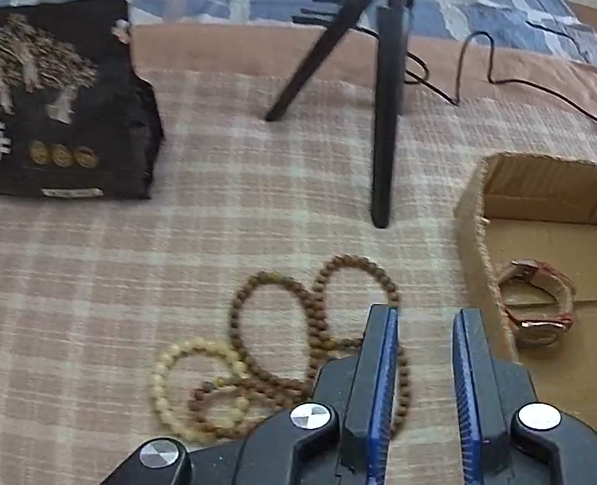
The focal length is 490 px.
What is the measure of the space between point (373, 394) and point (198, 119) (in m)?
0.351

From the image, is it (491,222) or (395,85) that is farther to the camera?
(491,222)

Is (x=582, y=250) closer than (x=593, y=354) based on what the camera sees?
No

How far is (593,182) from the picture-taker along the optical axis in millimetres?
323

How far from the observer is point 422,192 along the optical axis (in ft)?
1.219

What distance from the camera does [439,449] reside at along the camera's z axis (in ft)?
0.833

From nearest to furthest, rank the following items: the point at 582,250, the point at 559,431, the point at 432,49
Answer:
the point at 559,431 → the point at 582,250 → the point at 432,49

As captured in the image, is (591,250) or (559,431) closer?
(559,431)

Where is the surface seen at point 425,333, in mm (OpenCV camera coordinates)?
(78, 58, 299)

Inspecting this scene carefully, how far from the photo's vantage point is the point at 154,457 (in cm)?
7.4

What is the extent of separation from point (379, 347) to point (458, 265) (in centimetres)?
25.0

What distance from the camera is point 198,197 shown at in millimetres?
351

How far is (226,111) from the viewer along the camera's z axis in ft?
1.332

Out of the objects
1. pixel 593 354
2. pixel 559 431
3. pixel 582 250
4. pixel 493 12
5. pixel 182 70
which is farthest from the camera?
pixel 493 12

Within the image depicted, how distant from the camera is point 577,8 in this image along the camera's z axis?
1454 millimetres

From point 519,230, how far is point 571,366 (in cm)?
11.5

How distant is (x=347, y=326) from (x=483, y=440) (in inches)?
9.00

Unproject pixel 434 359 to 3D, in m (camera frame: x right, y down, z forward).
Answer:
(0.080, 0.073, 0.288)

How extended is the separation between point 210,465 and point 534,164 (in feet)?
1.029

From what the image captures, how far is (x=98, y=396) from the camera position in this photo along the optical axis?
260mm

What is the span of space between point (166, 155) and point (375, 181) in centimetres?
16.3

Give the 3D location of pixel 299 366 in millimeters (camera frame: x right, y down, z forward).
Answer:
(-2, 72, 283)

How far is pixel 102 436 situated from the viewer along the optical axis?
247mm
